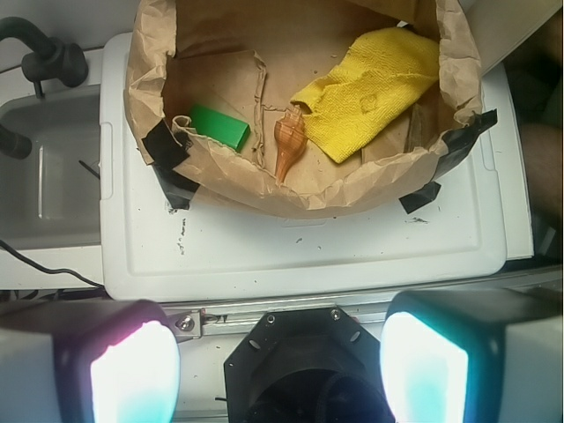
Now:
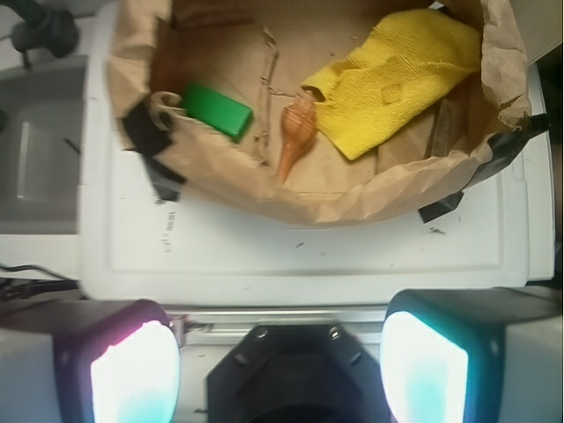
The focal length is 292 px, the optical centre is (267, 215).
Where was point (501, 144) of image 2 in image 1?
[454, 139]
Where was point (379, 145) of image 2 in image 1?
[362, 148]
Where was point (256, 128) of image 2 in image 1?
[254, 140]
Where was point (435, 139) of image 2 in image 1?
[410, 140]
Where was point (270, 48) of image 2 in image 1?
[261, 70]
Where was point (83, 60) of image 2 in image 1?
[96, 89]
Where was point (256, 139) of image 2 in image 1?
[254, 150]
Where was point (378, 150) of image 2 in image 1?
[361, 152]
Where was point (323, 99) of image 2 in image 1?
[310, 111]
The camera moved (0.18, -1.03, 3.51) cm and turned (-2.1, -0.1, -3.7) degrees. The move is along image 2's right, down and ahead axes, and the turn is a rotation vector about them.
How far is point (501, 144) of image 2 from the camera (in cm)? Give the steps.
Match in image 1: (454, 139)
Lens distortion: too large to triangulate
Estimated depth ≈ 13.8 cm
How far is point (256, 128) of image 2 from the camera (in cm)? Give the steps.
Match in image 1: (254, 140)
Lens distortion: small
Corrected for the turn = (254, 140) rotated by (2.1, 0.1, 3.7) degrees = (260, 128)
Disparity in x = 260 - 256 = 4 px, too small to triangulate
Estimated depth ≈ 26.3 cm
